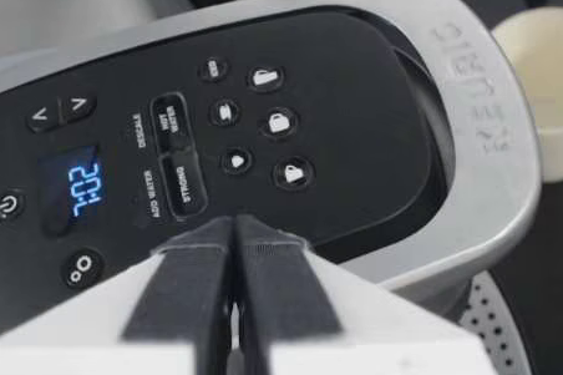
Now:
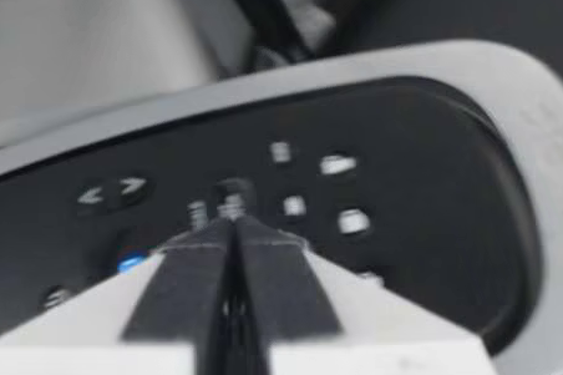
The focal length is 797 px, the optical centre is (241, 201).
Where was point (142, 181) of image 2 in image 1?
[88, 99]
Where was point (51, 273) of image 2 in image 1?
[2, 184]
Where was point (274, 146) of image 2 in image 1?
[206, 65]
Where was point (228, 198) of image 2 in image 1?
[168, 109]
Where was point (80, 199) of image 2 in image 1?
[34, 117]
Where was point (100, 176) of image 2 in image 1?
[51, 98]
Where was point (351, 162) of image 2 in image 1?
[277, 75]
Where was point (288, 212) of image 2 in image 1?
[221, 117]
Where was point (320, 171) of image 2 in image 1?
[248, 83]
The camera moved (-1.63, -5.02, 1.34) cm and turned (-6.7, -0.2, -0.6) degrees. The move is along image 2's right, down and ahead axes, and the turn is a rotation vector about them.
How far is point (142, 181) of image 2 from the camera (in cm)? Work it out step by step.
Same point in image 1: (88, 99)
Lens distortion: small
With the camera's turn undone = (88, 99) rotated by (6.7, 0.2, 0.6) degrees = (89, 1)
Shift in y = 1 - 181 = -180 px
Pixels from centre = 1 - 201 = -200 px
Depth = (focal length · move down - pixels from centre · move ahead) / shift = (797 · (-5.02) - (-200) · 1.34) / (-180) = (-4000.94 - (-268)) / (-180) = -3732.94 / (-180) = 20.7 cm
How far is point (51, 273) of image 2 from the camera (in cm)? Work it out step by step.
Same point in image 1: (2, 184)
Lens distortion: small
With the camera's turn undone = (2, 184) rotated by (6.7, 0.2, 0.6) degrees = (3, 88)
Shift in y = 88 - 273 = -185 px
Pixels from centre = 88 - 201 = -113 px
Depth = (focal length · move down - pixels from centre · move ahead) / shift = (797 · (-5.02) - (-113) · 1.34) / (-185) = (-4000.94 - (-151.42)) / (-185) = -3849.52 / (-185) = 20.8 cm
